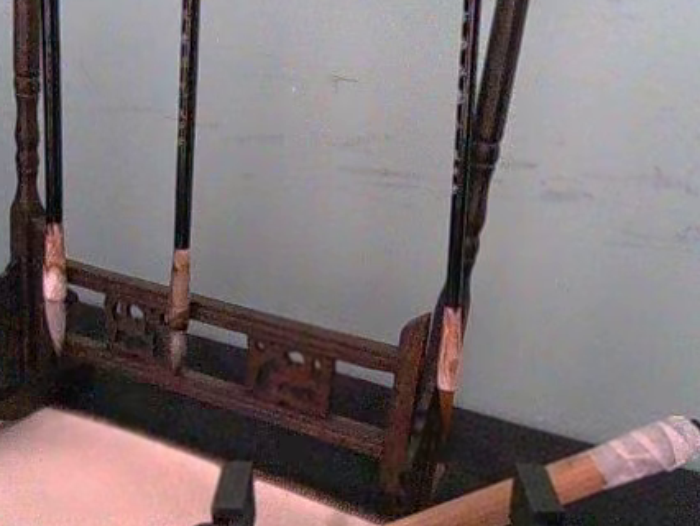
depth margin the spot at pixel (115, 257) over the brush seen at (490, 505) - 35.1 centimetres
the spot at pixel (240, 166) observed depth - 49.9 centimetres
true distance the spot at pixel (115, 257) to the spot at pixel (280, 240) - 16.5 centimetres
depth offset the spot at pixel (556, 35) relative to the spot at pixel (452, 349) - 11.6 centimetres
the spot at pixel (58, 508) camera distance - 33.3 centimetres
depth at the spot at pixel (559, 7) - 39.0 centimetres
